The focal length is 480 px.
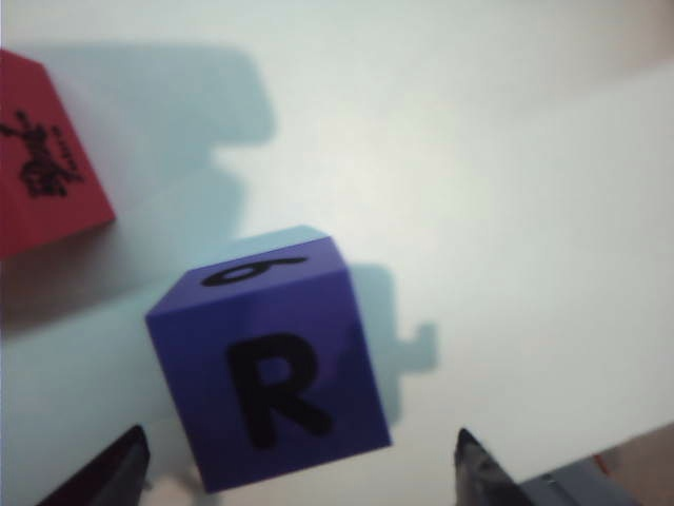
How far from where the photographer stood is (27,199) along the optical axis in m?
0.114

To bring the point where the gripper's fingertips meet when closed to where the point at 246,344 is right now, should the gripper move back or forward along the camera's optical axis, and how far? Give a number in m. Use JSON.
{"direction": "forward", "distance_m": 0.023}

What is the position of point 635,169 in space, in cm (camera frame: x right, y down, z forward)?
(10.6, -3.1, 17.6)

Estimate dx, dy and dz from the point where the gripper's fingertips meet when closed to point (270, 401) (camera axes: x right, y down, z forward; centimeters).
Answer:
(-1.0, -0.1, 2.6)

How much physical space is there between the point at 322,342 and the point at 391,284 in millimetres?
59

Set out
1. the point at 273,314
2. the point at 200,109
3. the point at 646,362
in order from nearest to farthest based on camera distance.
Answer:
the point at 273,314, the point at 200,109, the point at 646,362

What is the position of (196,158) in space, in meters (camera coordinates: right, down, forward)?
(-0.049, -0.031, 0.158)

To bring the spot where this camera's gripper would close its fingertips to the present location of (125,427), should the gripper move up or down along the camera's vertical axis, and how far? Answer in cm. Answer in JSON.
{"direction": "down", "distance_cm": 2.4}

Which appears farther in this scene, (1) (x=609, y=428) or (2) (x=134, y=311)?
(1) (x=609, y=428)

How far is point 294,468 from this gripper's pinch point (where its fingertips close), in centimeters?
3.6

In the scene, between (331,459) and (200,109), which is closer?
(331,459)

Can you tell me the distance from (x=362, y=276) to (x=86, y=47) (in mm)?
114

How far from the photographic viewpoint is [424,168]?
0.547ft

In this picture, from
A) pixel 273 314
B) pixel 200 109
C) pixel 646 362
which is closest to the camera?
pixel 273 314

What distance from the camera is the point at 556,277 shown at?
0.591 ft

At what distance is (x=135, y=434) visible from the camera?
0.090 meters

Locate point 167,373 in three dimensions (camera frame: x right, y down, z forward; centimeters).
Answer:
(-4.3, 2.9, 11.7)

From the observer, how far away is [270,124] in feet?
0.519

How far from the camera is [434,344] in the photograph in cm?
18.0

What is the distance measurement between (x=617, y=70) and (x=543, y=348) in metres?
0.104

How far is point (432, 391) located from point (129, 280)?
117 mm

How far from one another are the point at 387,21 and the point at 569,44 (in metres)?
0.064

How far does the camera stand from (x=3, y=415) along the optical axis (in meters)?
0.167

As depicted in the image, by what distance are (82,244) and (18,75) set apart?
5.4cm

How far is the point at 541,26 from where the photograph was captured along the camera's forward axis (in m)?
0.163

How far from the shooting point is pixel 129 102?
0.152 meters

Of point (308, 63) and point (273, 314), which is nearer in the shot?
point (273, 314)
